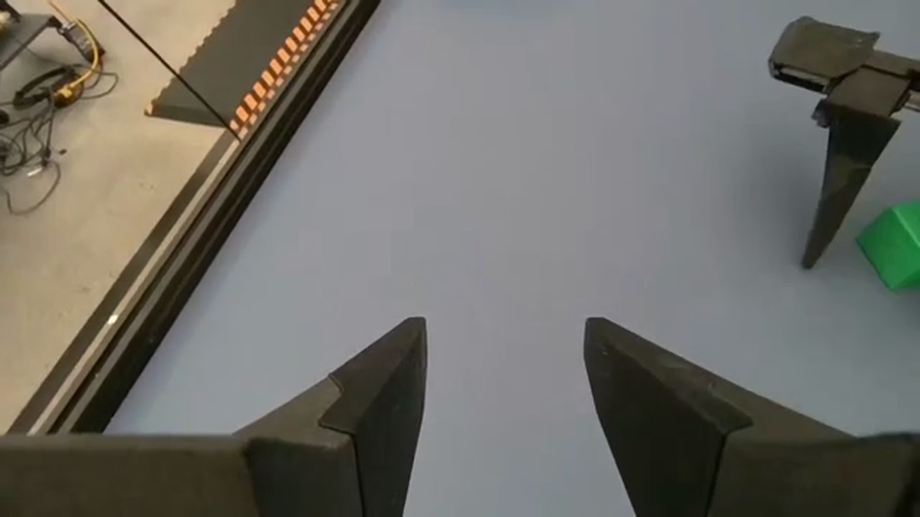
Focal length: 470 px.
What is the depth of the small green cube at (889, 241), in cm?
22.6
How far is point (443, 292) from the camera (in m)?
0.262
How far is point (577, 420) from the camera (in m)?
0.217
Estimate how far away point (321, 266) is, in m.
0.286
